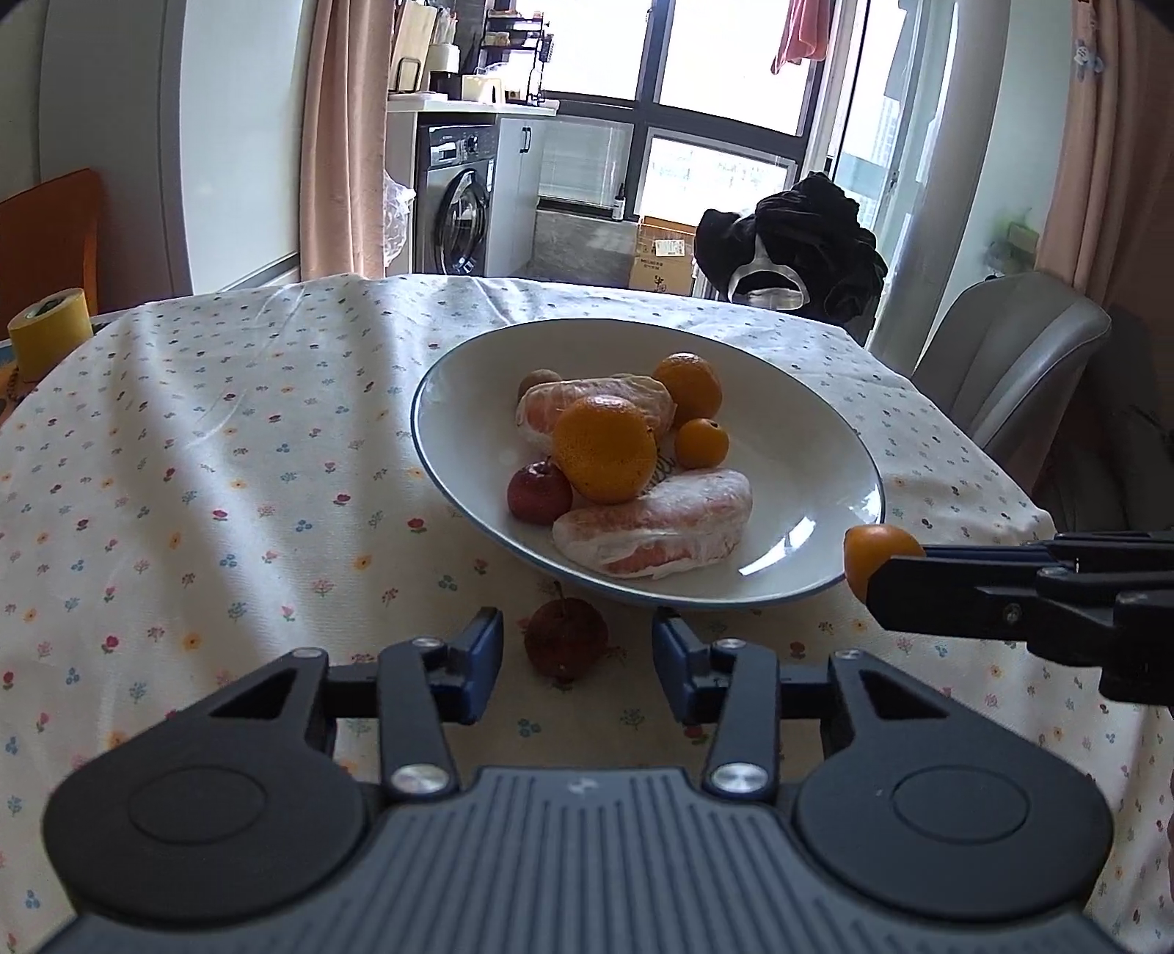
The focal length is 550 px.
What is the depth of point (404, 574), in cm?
18.9
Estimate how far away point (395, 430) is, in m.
0.24
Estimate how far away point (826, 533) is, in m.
0.21
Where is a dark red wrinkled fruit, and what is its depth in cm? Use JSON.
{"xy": [565, 637], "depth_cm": 16.3}
